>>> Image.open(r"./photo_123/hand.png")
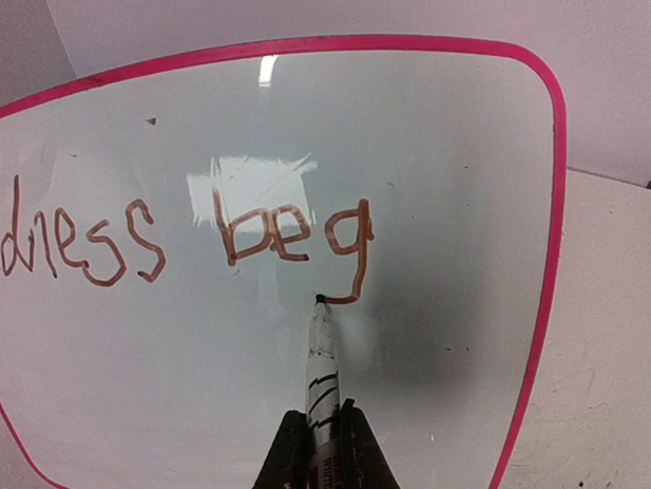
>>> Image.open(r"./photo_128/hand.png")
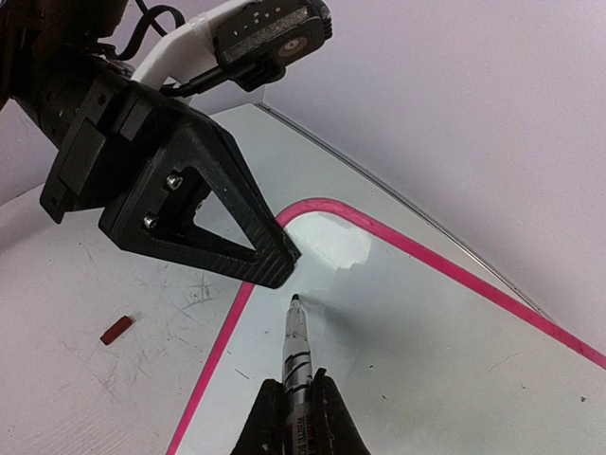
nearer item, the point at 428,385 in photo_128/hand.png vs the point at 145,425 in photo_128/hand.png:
the point at 428,385 in photo_128/hand.png
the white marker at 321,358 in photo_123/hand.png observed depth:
11 cm
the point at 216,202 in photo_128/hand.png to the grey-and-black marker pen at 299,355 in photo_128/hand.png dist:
40 cm
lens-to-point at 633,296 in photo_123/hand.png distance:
29 cm
